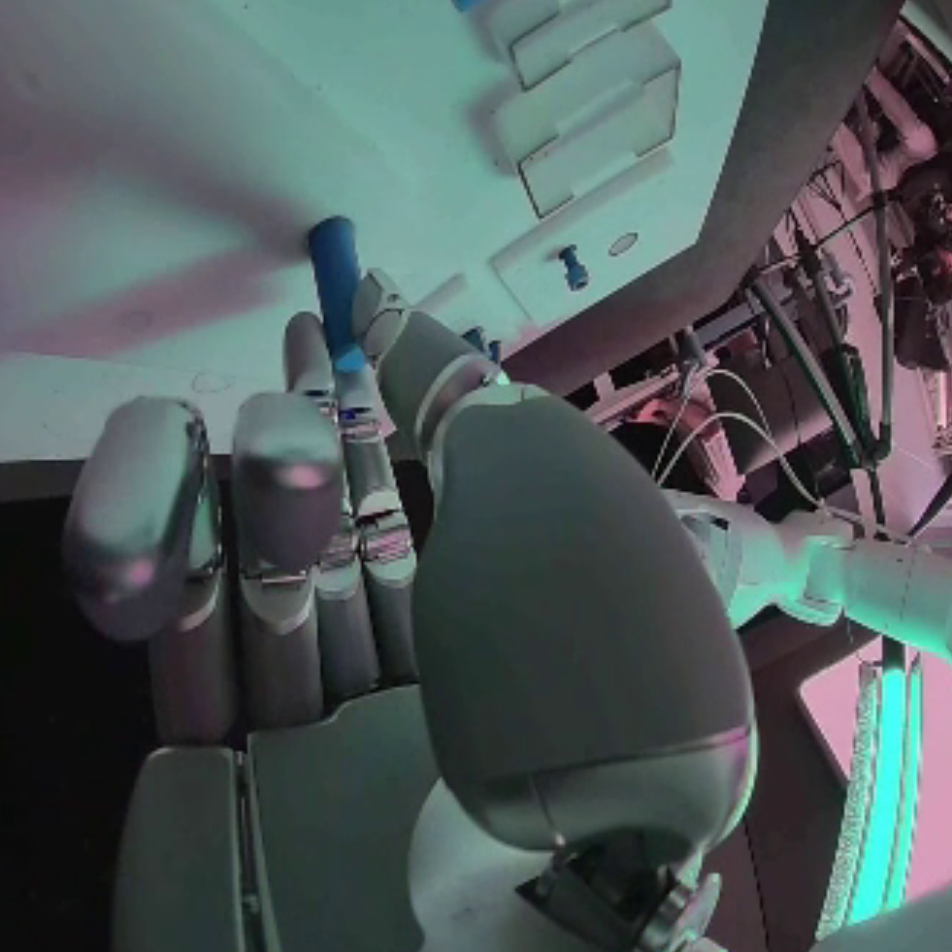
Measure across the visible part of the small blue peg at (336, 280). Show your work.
Real size ~ 4.7 cm
Edge pixels: (328, 220), (350, 370)
Size in the image = sqrt((350 - 328)**2 + (370 - 220)**2) = 152 px
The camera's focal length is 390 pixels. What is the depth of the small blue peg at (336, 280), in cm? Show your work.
Distance = focal length * real size / size in the image = 390 * 4.7 / 152 = 12.1 cm
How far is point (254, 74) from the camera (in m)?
0.08
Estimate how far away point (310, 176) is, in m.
0.11
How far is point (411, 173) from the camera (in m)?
0.13
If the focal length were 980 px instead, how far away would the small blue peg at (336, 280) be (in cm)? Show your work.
Distance = focal length * real size / size in the image = 980 * 4.7 / 152 = 30.3 cm
